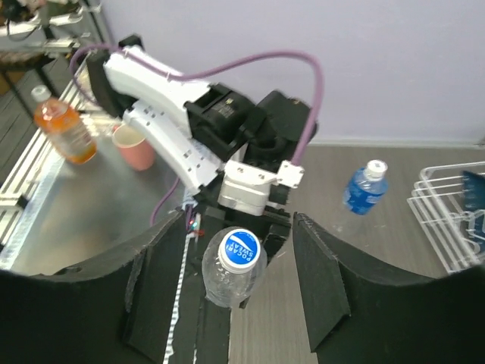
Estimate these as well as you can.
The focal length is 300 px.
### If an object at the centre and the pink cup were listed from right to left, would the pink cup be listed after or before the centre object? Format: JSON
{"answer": "after"}

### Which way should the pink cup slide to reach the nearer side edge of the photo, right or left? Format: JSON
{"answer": "left"}

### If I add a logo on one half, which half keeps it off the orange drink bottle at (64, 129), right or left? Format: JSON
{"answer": "right"}

